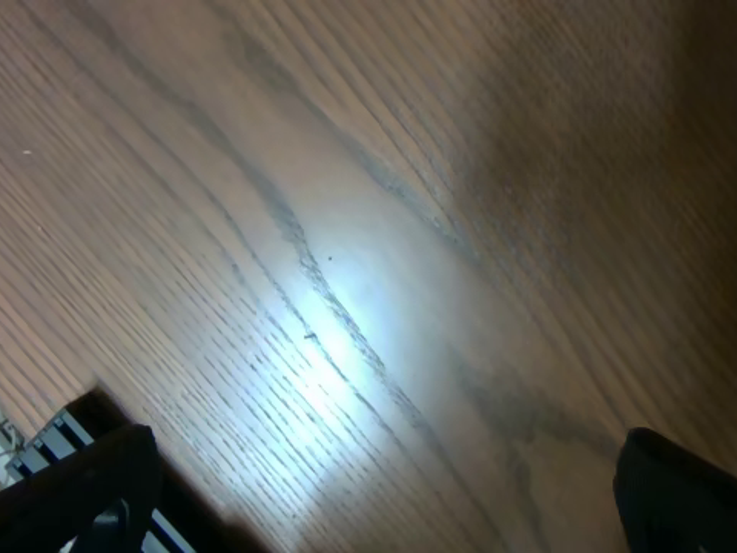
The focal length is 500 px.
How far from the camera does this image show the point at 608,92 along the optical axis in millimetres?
201

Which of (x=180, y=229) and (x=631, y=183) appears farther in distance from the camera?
(x=180, y=229)

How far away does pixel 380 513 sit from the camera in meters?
0.255

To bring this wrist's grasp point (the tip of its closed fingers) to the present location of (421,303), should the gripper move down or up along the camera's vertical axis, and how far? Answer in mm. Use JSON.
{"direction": "up", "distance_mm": 22}

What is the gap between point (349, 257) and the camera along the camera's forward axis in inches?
9.20

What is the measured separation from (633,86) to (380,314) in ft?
0.474

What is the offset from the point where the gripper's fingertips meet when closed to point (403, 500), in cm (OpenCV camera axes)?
(1.6, 7.9, 15.6)

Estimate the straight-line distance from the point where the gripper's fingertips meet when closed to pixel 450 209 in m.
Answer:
0.145

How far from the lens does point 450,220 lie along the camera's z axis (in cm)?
22.2

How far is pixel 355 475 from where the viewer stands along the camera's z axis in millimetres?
254

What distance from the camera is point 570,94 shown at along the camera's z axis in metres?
0.203

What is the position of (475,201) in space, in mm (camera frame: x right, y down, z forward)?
(47, -33, 218)

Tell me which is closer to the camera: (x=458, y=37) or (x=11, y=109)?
(x=458, y=37)

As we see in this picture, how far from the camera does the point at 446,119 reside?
21.5cm

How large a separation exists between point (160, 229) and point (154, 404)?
94 millimetres

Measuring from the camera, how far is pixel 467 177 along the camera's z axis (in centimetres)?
21.7

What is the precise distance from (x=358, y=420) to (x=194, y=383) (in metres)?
0.088

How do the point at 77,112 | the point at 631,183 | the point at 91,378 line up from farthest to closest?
the point at 91,378
the point at 77,112
the point at 631,183

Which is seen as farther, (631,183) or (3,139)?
(3,139)

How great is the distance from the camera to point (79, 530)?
76 millimetres

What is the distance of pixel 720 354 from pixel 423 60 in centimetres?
18.1

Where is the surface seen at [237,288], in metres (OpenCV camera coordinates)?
(-0.064, 0.006, 0.247)

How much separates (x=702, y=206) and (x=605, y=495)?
138 mm

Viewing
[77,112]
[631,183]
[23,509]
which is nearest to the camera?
[23,509]

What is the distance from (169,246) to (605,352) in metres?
0.213

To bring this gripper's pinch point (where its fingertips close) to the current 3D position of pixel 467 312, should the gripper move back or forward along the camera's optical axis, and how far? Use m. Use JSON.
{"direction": "forward", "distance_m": 0.133}

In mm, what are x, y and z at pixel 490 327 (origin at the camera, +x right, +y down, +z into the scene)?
(56, 24, 227)
